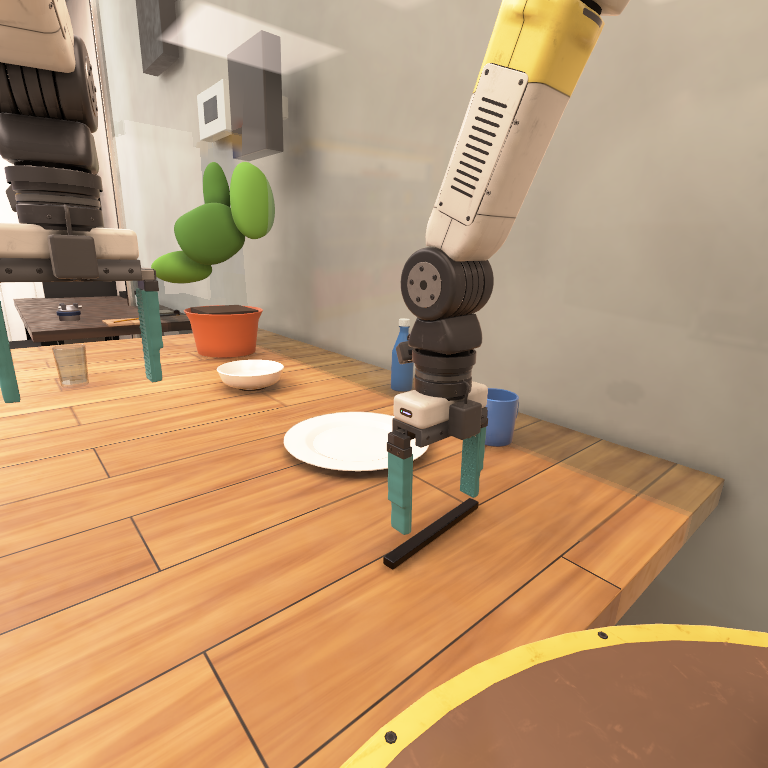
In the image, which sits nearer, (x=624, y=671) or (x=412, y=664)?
(x=624, y=671)

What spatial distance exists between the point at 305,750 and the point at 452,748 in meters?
0.163

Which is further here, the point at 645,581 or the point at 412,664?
the point at 645,581

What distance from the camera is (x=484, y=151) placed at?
0.376m

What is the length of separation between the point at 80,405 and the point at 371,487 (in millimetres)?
703

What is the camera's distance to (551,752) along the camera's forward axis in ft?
0.683

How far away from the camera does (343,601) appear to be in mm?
449

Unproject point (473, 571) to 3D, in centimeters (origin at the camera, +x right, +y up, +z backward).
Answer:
(10.0, -20.9, -49.8)

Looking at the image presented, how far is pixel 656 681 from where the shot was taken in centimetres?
24.5

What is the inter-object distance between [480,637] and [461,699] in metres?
0.198

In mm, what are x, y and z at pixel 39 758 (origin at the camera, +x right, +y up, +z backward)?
(-234, -254, -304)

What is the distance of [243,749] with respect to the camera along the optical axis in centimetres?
31.4

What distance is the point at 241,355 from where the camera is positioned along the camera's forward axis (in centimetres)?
141.7

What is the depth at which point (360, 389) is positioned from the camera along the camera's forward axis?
3.726 ft

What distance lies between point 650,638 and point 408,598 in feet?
0.776

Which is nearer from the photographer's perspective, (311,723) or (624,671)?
(624,671)

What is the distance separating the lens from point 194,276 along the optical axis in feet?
4.531

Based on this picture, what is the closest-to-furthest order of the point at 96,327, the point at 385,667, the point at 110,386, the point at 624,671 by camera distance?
the point at 624,671 → the point at 385,667 → the point at 110,386 → the point at 96,327

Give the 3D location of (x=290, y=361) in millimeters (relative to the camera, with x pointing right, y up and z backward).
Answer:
(-291, 70, -1392)

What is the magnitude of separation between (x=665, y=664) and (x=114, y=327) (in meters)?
2.498

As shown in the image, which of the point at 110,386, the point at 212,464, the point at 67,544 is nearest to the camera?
the point at 67,544

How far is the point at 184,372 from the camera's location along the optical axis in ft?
4.041

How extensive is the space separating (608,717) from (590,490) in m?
0.498
